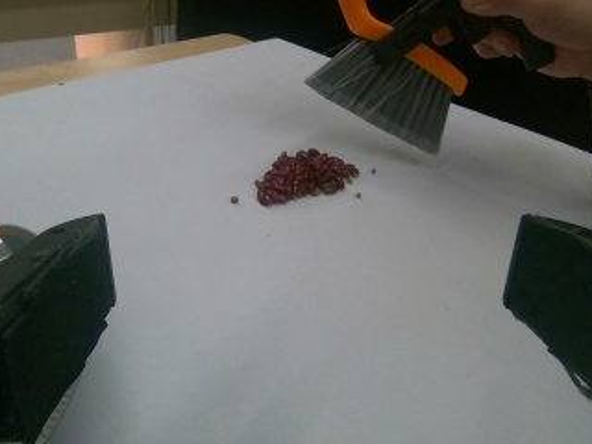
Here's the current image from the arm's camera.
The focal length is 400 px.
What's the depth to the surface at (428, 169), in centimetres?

40.7

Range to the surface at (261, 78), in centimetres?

51.9

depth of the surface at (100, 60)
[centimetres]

50.1

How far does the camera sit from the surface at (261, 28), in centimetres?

120.5

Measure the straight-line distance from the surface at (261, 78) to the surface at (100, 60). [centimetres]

21.0

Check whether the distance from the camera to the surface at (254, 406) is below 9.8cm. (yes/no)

no

